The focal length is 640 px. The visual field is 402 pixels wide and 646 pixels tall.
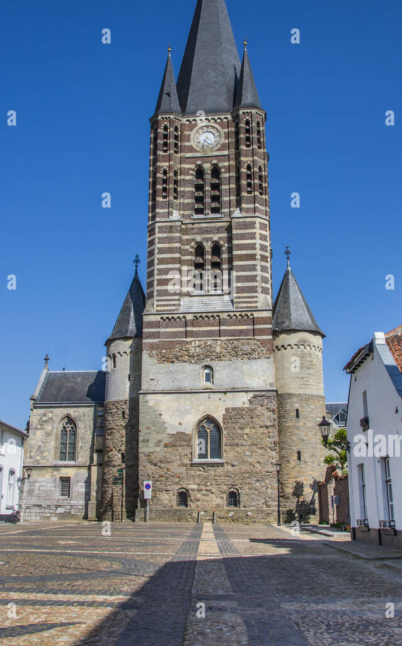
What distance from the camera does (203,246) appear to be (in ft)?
129

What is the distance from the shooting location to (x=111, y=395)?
129ft

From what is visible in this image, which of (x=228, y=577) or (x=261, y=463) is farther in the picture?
(x=261, y=463)

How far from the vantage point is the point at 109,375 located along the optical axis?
1564 inches

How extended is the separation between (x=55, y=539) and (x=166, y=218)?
906 inches

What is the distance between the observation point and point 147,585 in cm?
976

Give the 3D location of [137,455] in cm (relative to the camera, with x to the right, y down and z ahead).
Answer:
(-371, 777, 3770)

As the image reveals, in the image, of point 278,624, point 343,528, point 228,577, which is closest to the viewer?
point 278,624

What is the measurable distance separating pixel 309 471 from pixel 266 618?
2939 centimetres

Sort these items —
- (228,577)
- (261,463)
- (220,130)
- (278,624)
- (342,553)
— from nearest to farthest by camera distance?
(278,624)
(228,577)
(342,553)
(261,463)
(220,130)

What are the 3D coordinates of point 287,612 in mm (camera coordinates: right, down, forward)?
(1009, 3386, 7573)

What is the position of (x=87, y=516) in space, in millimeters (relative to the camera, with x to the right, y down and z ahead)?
(-7292, 12376, 41315)

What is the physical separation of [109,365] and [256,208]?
13.3 m

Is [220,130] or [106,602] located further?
[220,130]

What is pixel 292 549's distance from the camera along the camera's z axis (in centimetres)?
1734

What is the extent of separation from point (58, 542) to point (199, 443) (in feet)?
56.0

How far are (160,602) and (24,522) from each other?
3613cm

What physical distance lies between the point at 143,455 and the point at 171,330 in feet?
23.7

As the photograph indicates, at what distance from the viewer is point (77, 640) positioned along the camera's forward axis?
5918 mm

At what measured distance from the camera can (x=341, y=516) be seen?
28.4 m

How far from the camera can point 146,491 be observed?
33.3 m

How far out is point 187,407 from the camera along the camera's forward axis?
1412 inches

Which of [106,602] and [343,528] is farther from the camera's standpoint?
[343,528]
